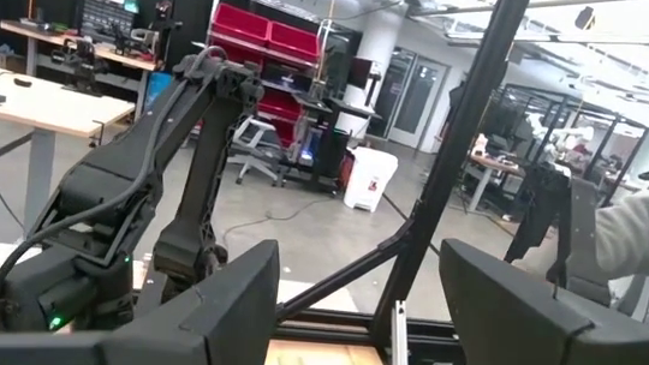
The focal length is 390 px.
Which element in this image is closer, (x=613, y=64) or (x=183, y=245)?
(x=183, y=245)

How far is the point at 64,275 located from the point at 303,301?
400 millimetres

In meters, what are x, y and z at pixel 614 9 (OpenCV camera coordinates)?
(2.974, -1.778, 3.962)

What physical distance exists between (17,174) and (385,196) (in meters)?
3.397

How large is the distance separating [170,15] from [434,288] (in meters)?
3.850

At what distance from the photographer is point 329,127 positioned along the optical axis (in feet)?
13.542

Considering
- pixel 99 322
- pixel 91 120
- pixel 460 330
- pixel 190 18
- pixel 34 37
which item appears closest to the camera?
pixel 460 330

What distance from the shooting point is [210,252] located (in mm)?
586

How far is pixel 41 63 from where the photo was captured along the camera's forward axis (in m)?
3.683

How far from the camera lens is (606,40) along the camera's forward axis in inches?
163.23

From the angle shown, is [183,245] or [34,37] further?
[34,37]

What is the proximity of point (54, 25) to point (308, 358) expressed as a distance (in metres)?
4.607

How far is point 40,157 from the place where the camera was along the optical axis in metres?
1.907

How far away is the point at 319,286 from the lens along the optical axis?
25.76 inches

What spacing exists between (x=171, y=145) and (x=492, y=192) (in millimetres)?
5234

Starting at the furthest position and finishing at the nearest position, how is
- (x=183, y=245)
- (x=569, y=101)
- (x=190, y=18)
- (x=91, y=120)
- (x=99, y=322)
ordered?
1. (x=569, y=101)
2. (x=190, y=18)
3. (x=91, y=120)
4. (x=183, y=245)
5. (x=99, y=322)

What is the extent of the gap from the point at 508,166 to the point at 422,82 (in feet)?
5.023

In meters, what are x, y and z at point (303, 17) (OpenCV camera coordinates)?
(-0.242, -1.904, 4.526)

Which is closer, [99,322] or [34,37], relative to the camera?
[99,322]

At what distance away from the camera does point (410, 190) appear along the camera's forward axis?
15.605ft

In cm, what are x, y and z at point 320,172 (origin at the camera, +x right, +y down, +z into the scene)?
(-4.4, -10.7, 419.6)

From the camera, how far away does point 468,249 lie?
96 mm

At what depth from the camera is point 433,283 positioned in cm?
299.5
